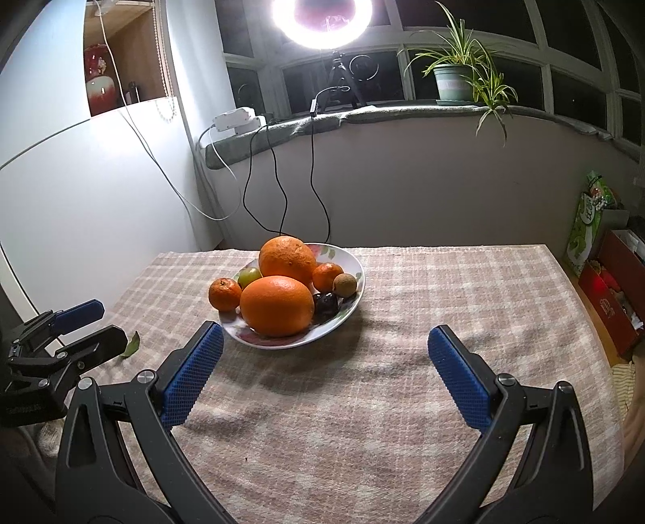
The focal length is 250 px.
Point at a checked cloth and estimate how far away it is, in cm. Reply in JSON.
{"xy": [403, 403], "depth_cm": 17.6}
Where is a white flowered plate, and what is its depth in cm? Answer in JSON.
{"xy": [355, 262], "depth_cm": 30.3}
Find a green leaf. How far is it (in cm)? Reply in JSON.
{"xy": [131, 344], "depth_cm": 27.6}
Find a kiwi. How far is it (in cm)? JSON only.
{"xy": [345, 284], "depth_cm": 25.7}
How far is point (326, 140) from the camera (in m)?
0.559
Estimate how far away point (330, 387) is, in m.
0.206
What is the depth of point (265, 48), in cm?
97.8
